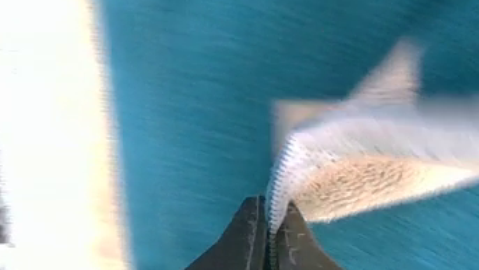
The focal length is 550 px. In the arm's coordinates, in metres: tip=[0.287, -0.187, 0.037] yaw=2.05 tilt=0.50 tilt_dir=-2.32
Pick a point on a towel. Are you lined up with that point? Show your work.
Towel: pixel (358, 18)
Going straight down, the gripper lands at: (280, 205)
Gap right in the picture ≈ 0.019 m
Gap up in the picture ≈ 0.051 m
Picture right, in the arm's axes = (cos(yaw), sin(yaw)) = (cos(2.05), sin(2.05)) = (-0.461, 0.887)
Picture up, in the arm's axes = (-sin(yaw), cos(yaw)) = (-0.887, -0.461)
Move = gap right × picture right + gap up × picture up = 0.019 × (-0.461, 0.887) + 0.051 × (-0.887, -0.461) = (-0.054, -0.007) m
Target = tip + move = (0.287, -0.187) + (-0.054, -0.007) = (0.233, -0.194) m
Length of the move = √((-0.054)² + (-0.007)²) = 0.054 m
Lined up (within 0.02 m)? 0.054 ≥ 0.02, so no
